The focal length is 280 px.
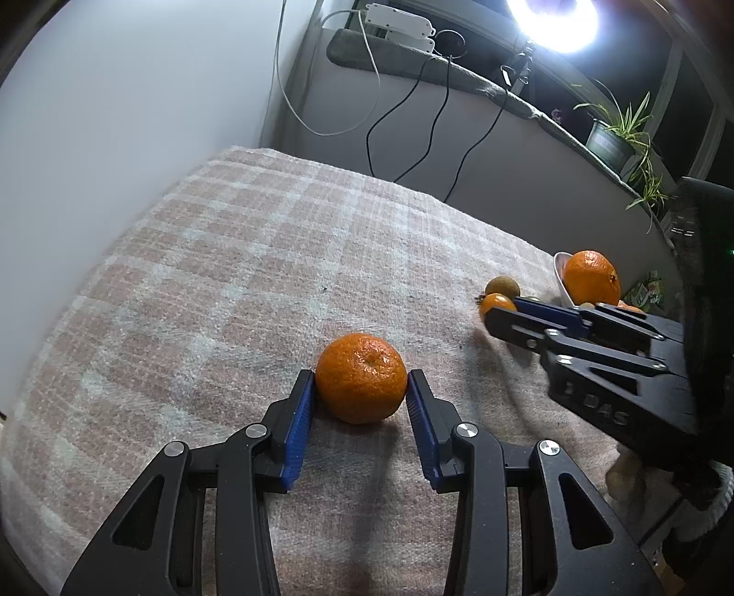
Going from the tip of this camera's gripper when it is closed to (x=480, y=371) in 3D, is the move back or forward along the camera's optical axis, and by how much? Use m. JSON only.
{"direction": "forward", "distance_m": 0.033}

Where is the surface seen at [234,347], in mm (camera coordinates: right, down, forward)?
(-61, 20, 125)

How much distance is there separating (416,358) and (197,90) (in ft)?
1.016

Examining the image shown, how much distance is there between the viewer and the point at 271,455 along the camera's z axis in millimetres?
72

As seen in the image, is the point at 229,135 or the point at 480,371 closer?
the point at 480,371

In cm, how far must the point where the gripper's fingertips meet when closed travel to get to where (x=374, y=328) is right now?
3.8

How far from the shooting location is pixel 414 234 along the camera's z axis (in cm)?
24.0

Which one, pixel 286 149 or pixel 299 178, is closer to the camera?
pixel 299 178

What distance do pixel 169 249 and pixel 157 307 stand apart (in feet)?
0.162

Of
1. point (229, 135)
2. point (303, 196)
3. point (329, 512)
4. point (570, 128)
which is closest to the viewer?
point (329, 512)

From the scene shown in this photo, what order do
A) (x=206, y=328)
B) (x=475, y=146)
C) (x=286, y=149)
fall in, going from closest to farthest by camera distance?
(x=206, y=328) → (x=475, y=146) → (x=286, y=149)

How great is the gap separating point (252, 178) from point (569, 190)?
67.8 centimetres

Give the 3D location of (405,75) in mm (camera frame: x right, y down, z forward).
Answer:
(79, -418, 385)

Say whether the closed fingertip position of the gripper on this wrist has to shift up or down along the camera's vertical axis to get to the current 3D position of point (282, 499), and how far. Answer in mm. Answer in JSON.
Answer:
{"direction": "down", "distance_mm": 41}

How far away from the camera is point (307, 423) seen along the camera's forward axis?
9.6cm

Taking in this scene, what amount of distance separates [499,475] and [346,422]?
0.247ft

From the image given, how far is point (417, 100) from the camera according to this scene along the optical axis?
0.417 metres

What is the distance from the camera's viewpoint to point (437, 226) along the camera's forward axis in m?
0.264

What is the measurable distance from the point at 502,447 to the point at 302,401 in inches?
2.72

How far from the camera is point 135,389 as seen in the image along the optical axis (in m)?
0.093

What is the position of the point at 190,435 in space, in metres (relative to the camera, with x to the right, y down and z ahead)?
(-0.071, 0.054, 0.092)

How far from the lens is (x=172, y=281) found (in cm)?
13.7

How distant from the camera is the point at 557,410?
0.521 feet

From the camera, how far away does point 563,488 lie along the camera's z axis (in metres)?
0.050

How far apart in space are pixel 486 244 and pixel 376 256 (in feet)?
0.488

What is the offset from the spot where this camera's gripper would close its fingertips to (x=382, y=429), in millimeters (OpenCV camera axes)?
(10, 22, -10)

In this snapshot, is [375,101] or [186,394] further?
[375,101]
